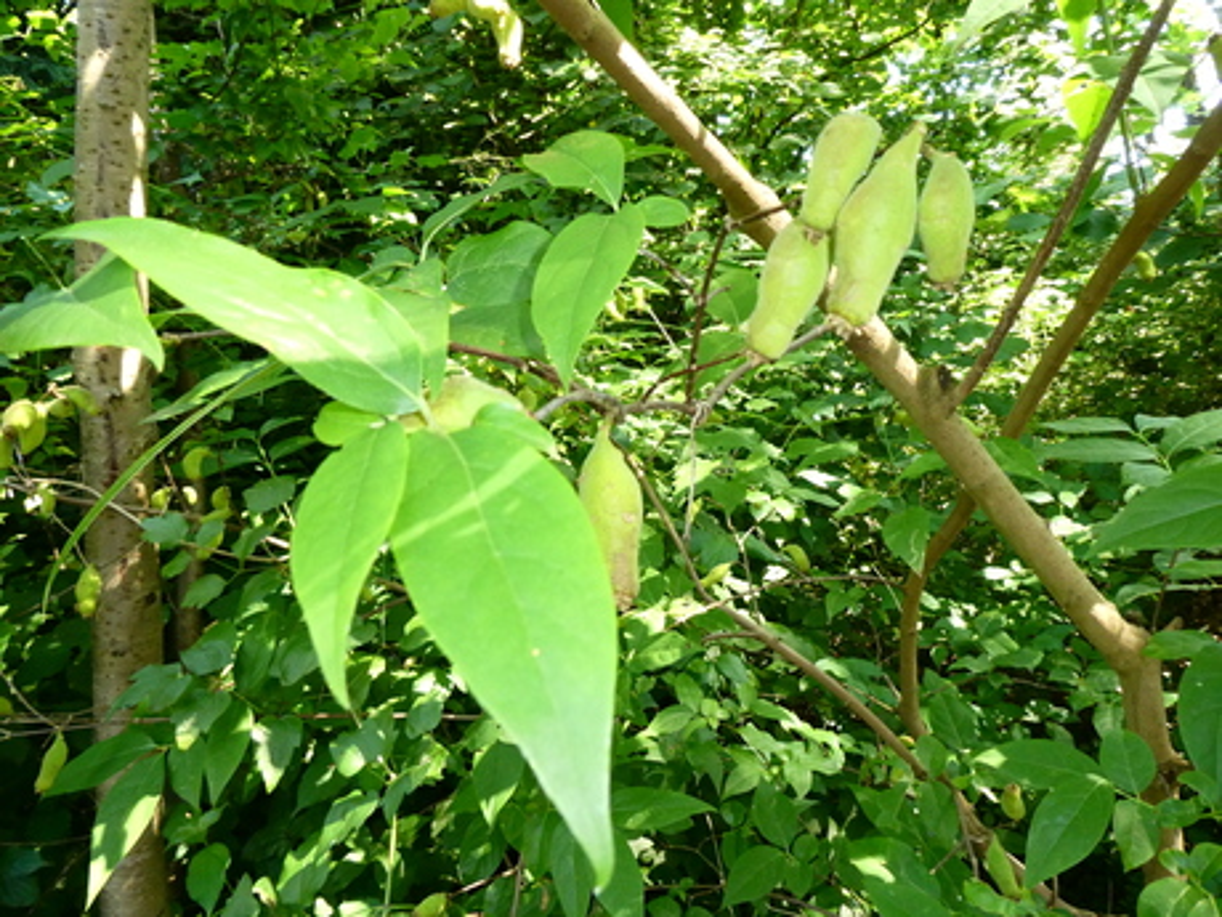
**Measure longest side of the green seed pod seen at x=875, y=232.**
Approx. 5.8 centimeters

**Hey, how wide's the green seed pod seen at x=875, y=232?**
Approx. 2.1 centimeters

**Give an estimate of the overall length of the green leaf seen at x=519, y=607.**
Approx. 8.2 centimeters

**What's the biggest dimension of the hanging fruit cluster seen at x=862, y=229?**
Approx. 7.7 centimeters

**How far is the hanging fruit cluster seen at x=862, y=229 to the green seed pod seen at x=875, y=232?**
Approx. 0.4 centimeters

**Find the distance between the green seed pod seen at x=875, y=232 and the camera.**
Approx. 32.8 centimeters

